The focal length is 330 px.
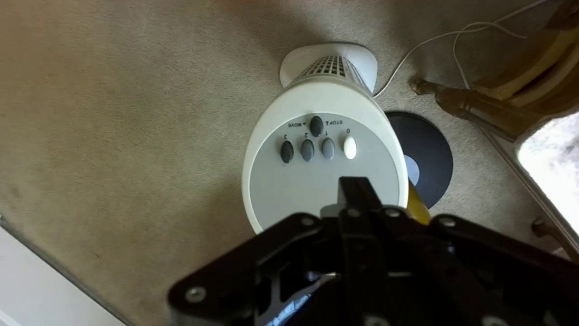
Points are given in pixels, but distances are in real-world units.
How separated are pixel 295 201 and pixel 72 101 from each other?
1.084 m

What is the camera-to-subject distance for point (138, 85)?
1.038 metres

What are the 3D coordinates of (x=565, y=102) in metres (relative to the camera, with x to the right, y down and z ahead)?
(0.376, -0.085, 0.457)

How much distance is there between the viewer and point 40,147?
3.748ft

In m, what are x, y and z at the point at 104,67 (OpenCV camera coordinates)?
(-0.579, -0.299, 1.027)

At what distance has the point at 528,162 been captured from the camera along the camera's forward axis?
1.457 ft

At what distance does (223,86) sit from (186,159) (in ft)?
0.921

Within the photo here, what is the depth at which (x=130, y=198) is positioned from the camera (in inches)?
46.44

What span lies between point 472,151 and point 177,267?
3.611 feet

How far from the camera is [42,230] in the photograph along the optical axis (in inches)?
49.60

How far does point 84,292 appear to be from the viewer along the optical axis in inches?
52.42

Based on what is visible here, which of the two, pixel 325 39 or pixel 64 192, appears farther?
pixel 64 192

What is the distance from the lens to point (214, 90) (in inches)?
40.16

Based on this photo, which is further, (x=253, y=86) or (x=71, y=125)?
(x=71, y=125)

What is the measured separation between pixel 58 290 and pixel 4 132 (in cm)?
60.0

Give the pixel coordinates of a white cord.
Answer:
(407, 56)

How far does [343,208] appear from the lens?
0.132 meters

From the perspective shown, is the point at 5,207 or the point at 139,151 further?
the point at 5,207
